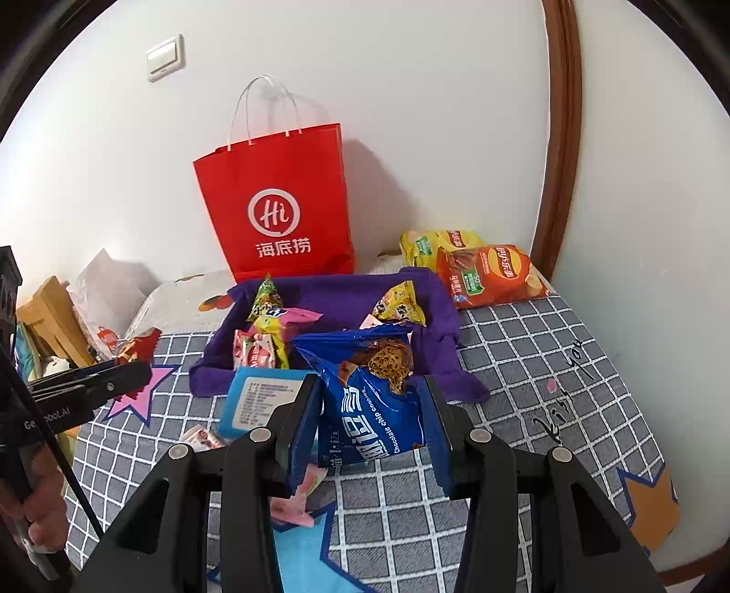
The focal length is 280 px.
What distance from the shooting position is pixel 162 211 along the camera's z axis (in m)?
0.467

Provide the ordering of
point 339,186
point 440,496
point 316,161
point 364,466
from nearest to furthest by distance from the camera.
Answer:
point 440,496
point 364,466
point 316,161
point 339,186

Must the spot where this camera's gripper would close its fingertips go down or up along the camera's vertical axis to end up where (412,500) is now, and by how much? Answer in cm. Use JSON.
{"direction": "down", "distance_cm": 15.1}

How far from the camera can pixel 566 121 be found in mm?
385

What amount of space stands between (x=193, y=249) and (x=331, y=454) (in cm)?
61.8

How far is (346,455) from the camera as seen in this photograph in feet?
0.343

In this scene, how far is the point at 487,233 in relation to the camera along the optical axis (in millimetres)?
603

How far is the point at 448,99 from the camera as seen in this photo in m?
0.402

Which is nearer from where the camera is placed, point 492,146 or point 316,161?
point 316,161

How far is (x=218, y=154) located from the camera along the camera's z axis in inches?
12.71

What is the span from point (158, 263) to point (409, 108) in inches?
26.05

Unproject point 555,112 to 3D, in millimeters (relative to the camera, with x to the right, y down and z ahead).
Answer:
(398, -426, 389)

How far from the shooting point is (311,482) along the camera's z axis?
0.740 ft

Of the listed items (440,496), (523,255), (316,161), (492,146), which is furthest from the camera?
(492,146)

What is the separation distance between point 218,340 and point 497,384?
390 millimetres

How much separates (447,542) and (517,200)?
65.0 centimetres

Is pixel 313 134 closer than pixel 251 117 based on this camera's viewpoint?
Yes

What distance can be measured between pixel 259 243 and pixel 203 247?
219 millimetres

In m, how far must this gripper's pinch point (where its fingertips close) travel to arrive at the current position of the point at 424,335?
0.275

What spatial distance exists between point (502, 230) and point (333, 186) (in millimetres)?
427

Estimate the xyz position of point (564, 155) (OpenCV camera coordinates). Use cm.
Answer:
(42.3, -34.0, 43.6)

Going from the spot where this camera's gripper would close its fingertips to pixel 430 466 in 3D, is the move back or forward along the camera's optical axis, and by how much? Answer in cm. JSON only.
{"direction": "forward", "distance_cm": 12.6}

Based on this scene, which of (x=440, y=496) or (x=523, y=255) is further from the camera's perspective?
(x=523, y=255)

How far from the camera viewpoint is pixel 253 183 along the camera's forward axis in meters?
0.363

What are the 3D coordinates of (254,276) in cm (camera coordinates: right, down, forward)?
(-21.2, -6.3, 48.0)

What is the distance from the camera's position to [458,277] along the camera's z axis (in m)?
0.426

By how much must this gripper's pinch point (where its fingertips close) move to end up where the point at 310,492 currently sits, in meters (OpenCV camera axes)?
(-0.059, 0.137, 0.094)
